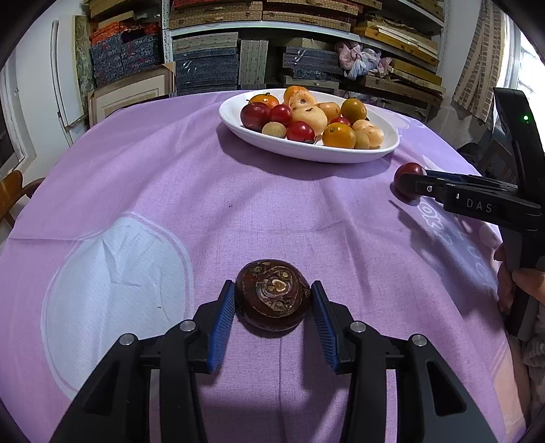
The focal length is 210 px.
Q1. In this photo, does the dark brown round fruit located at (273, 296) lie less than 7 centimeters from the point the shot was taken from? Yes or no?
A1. No

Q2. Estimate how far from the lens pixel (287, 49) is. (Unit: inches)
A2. That's 38.1 inches.

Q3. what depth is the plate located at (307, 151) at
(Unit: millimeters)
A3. 191 millimeters or so.

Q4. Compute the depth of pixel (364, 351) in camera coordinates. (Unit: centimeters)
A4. Roughly 5.9 centimeters from the viewpoint.

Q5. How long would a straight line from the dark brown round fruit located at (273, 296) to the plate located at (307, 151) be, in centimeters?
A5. My estimate is 13.9 centimeters.

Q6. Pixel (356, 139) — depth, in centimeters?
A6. Close to 22.5 centimeters.

